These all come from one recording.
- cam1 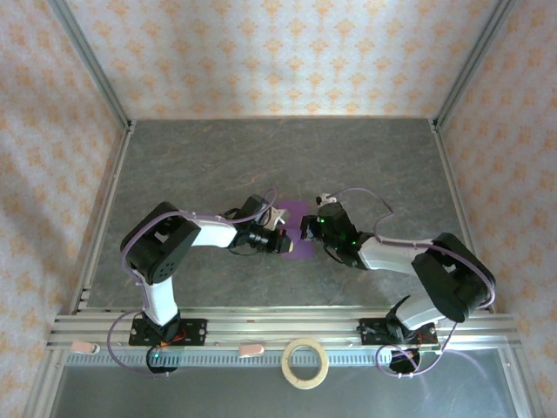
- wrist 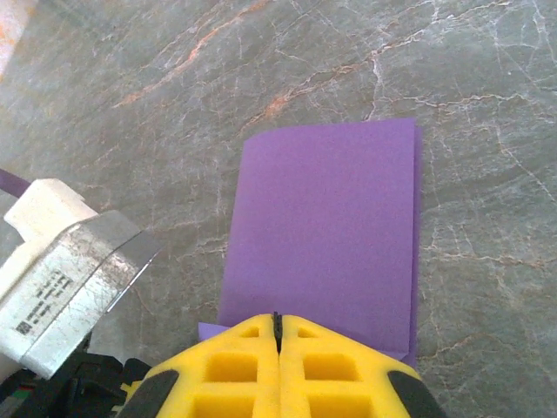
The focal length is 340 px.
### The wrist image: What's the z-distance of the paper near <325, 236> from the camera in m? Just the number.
0.161

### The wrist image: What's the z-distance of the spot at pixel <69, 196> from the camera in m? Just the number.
0.122

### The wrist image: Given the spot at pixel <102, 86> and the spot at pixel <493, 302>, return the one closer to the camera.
spot at pixel <493, 302>

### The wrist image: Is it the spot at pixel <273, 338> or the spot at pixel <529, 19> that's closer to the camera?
spot at pixel <273, 338>

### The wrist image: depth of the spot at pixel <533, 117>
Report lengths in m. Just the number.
0.134

